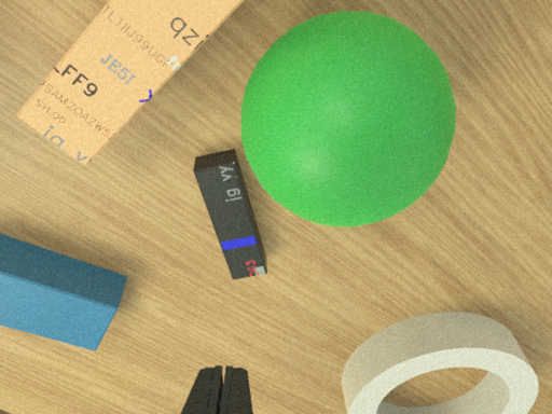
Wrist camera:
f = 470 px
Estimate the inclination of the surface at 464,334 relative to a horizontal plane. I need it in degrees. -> 90 degrees
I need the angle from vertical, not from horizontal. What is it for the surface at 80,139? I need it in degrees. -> 90 degrees
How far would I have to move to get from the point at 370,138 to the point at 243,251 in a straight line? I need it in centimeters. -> 10.3 cm
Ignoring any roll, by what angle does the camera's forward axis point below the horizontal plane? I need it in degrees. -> 54 degrees
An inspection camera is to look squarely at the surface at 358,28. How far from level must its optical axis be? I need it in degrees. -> 14 degrees
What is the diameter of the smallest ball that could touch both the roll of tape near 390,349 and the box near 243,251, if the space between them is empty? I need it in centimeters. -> 8.5 cm
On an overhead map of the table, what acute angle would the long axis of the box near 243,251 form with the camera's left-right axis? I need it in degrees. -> 78 degrees
